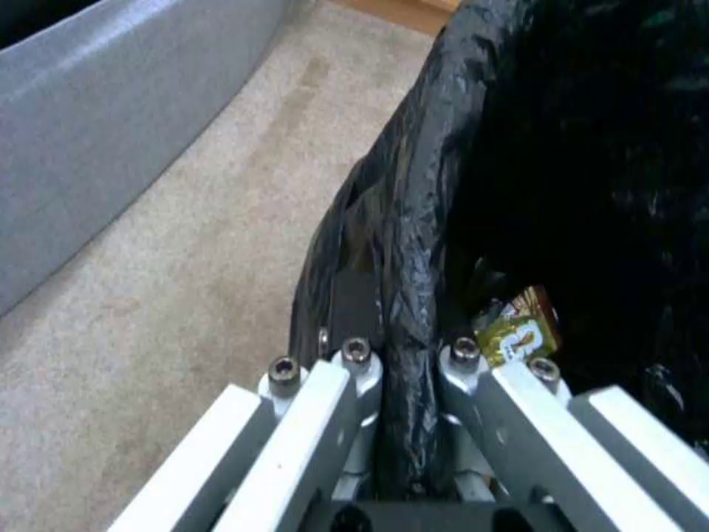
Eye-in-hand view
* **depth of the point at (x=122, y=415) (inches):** 14.9
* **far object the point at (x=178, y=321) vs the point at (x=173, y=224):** point at (x=173, y=224)
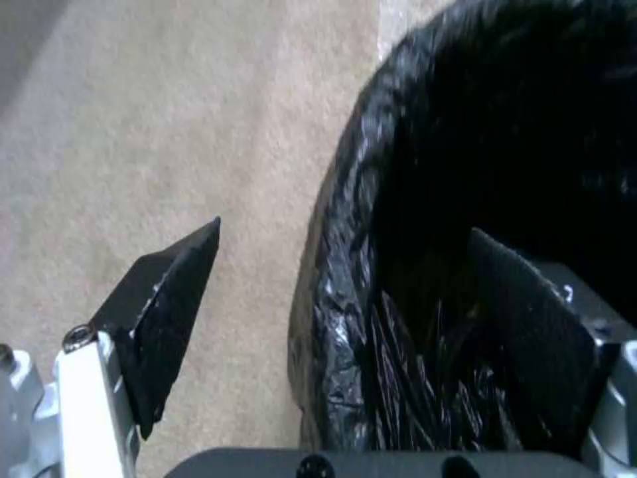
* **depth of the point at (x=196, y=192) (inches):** 15.3
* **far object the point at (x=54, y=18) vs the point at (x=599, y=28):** point at (x=54, y=18)
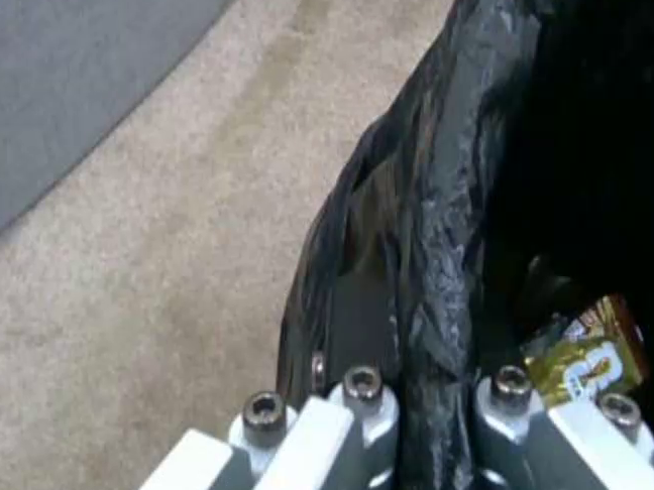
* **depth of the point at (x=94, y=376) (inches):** 16.8
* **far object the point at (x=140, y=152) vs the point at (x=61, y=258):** point at (x=140, y=152)
